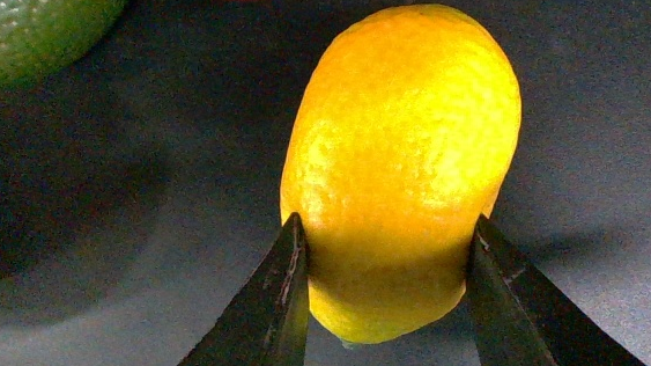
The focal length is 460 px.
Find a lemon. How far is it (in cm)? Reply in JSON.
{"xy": [397, 168], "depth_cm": 8.4}
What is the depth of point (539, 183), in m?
0.132
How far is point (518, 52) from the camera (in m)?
0.134
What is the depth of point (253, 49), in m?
0.153
